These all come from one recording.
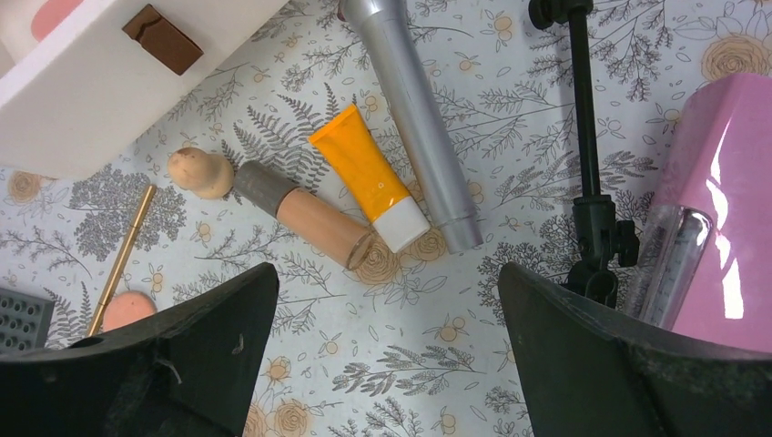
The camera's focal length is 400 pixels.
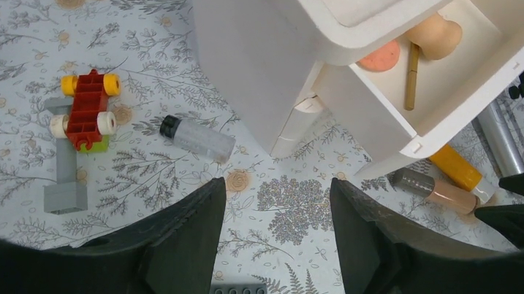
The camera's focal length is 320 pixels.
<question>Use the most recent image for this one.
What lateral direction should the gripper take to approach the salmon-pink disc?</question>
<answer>Right.</answer>
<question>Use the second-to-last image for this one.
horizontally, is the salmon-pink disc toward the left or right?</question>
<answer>Left.</answer>
